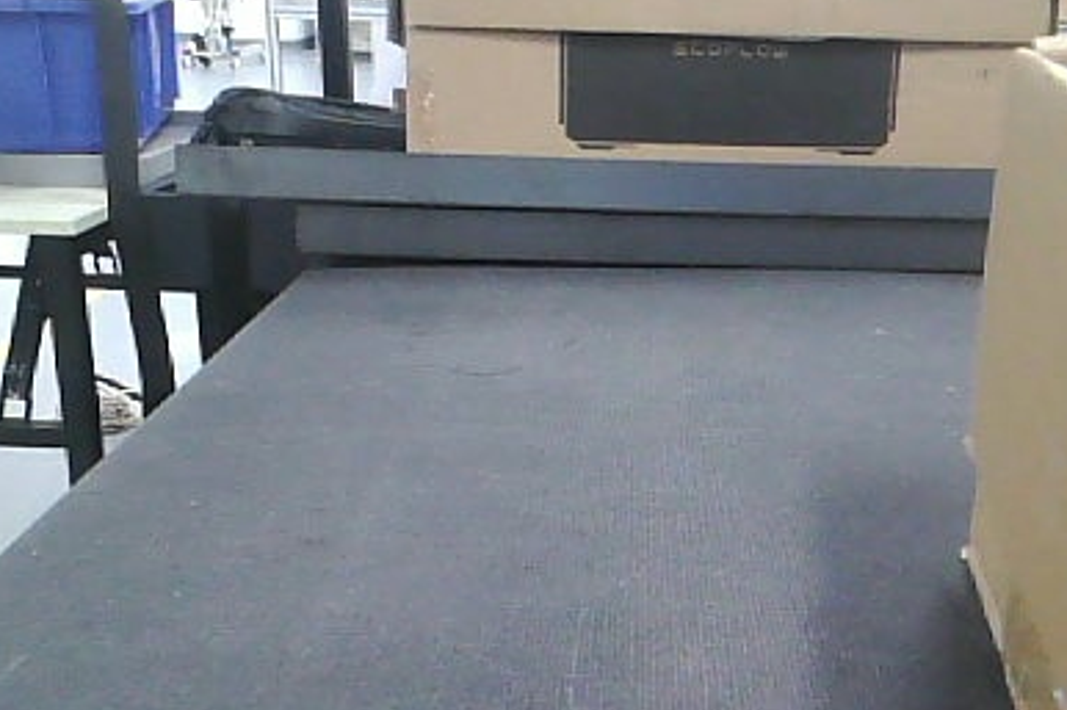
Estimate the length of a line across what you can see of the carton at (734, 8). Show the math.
Physical span ≈ 44.1 cm
Edge pixels: (407, 8), (1051, 8)
Span in pixels = 1051 - 407 = 644 px
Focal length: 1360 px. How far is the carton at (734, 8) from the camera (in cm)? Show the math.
Depth = focal length · physical span / span in pixels = 1360 · 44.1 / 644 = 93.1 cm
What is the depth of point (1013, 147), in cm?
45.6
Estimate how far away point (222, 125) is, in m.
1.27
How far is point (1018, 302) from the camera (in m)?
0.44
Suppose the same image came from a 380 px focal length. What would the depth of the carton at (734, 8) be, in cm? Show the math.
Depth = focal length · physical span / span in pixels = 380 · 44.1 / 644 = 26.0 cm
